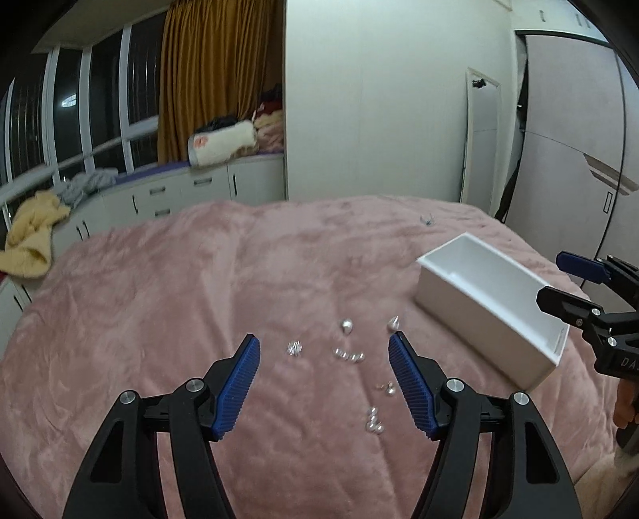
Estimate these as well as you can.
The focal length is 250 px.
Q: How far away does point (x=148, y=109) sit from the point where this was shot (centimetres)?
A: 138.2cm
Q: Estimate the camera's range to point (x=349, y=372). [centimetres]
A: 31.3cm
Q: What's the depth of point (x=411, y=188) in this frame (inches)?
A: 56.7in
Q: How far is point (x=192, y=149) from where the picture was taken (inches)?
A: 48.4in
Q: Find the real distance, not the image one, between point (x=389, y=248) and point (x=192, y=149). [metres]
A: 1.377m
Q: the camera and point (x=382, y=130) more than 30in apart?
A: yep
